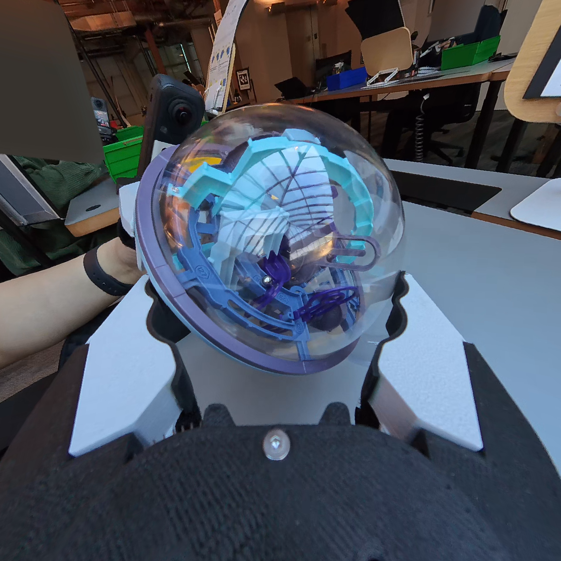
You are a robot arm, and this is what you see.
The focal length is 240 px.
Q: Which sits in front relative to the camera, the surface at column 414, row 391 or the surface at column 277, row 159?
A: surface at column 414, row 391
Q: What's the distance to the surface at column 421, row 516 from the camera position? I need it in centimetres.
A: 4.1
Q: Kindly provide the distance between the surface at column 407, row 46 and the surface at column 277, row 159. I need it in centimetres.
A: 216.0
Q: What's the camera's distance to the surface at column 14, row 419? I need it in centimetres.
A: 34.1
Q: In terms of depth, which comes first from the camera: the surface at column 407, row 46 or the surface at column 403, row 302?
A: surface at column 403, row 302
